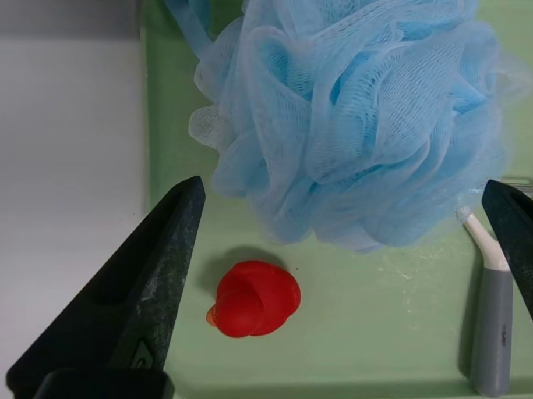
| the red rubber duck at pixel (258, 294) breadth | 5 centimeters |
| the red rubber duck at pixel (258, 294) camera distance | 21 centimeters |
